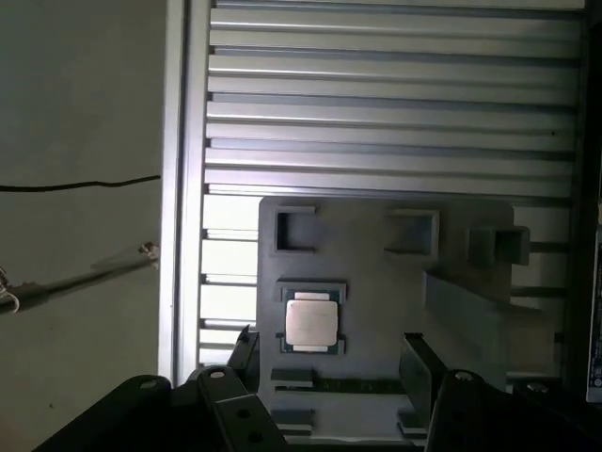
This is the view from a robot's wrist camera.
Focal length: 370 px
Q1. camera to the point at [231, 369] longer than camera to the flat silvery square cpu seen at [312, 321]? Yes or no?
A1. no

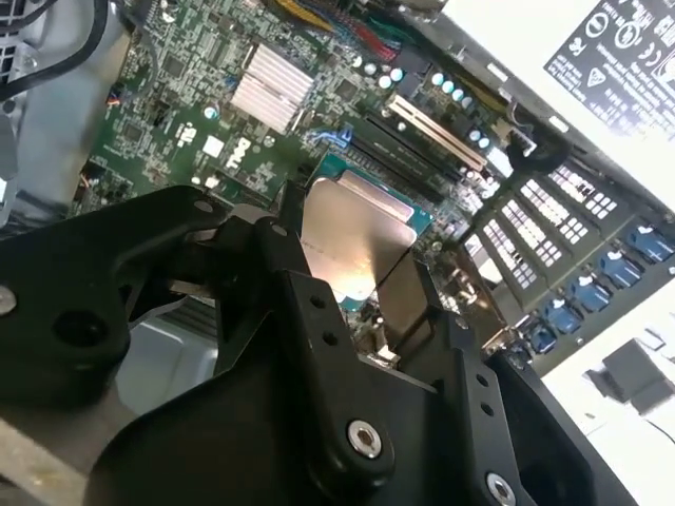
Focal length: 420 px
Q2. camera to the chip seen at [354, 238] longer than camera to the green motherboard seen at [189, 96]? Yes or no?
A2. no

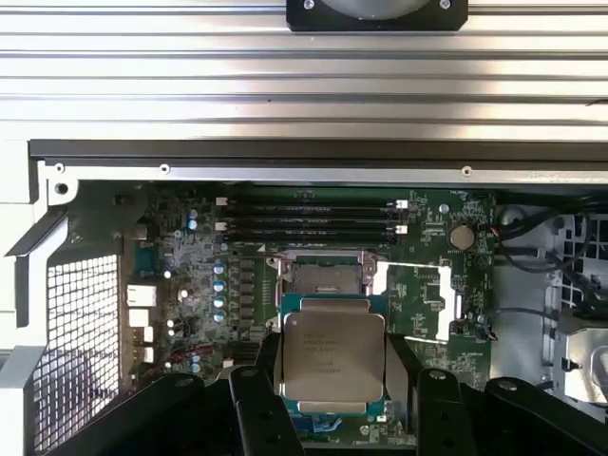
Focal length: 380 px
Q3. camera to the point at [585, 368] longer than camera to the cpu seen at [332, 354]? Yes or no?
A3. yes

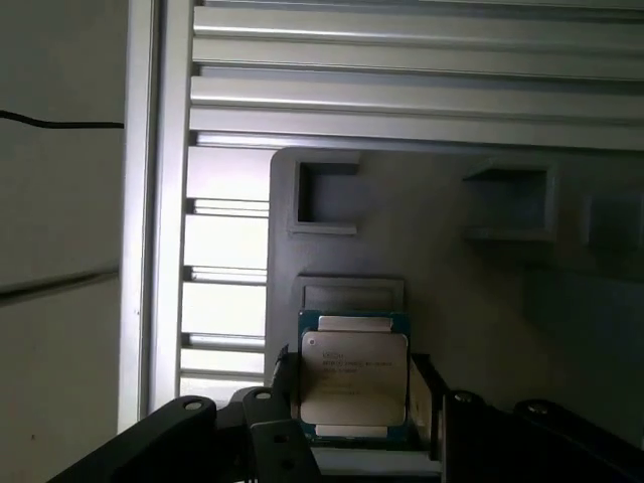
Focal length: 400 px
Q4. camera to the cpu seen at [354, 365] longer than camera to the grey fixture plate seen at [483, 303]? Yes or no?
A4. no

